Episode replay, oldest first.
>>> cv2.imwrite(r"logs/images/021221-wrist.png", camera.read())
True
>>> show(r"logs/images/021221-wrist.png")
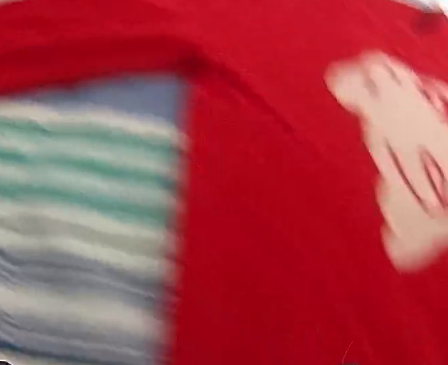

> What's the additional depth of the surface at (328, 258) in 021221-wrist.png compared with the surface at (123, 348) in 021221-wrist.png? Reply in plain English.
4.4 centimetres farther.
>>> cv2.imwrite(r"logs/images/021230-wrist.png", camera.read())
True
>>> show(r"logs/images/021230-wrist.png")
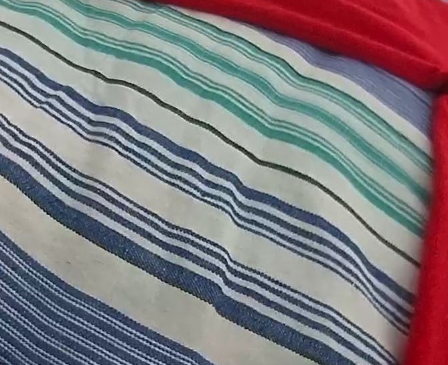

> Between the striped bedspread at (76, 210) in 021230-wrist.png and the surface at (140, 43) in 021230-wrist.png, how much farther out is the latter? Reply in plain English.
4.8 centimetres, approximately.
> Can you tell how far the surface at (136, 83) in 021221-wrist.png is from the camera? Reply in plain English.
Approximately 24.6 centimetres.
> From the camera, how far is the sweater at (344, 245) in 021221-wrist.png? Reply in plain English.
Close to 21.0 centimetres.
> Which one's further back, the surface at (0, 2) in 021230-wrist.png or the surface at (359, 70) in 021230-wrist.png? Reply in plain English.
That would be the surface at (359, 70) in 021230-wrist.png.
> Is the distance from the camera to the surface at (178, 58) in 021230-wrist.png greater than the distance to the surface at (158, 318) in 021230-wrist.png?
yes
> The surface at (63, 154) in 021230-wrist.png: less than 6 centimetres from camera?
no
